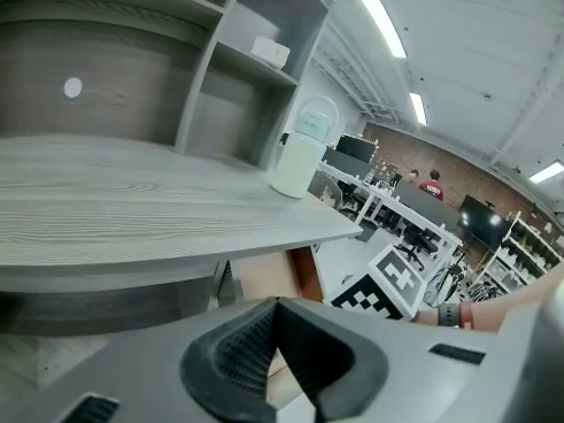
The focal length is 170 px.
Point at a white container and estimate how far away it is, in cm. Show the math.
Pixel: (303, 152)
Endpoints: (287, 138), (323, 153)
Span in the image = sqrt((323 - 287)^2 + (153 - 138)^2) = 39 px
Physical span ≈ 7.8 cm
Depth = focal length * physical span / span in the image = 170 * 7.8 / 39 = 34.0 cm
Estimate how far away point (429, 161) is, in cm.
322.0
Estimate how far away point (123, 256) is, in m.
0.10
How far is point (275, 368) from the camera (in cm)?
24.7
